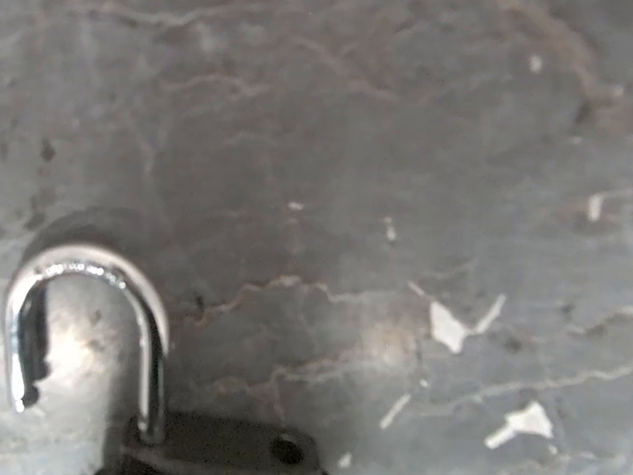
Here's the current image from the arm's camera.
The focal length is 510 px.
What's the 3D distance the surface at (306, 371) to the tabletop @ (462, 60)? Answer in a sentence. That's roughly 0.05 meters.
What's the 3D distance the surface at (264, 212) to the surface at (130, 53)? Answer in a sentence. That's roughly 0.03 meters.
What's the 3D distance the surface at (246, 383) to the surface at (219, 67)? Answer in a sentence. That's roughly 0.05 meters.
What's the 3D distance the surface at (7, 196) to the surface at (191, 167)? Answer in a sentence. That's roughly 0.03 meters.
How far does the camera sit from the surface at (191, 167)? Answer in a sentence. That's 0.07 meters.
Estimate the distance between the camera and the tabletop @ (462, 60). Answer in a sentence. The tabletop @ (462, 60) sits about 0.07 meters away.
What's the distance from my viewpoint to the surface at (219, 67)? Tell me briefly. Maybe 0.07 meters.
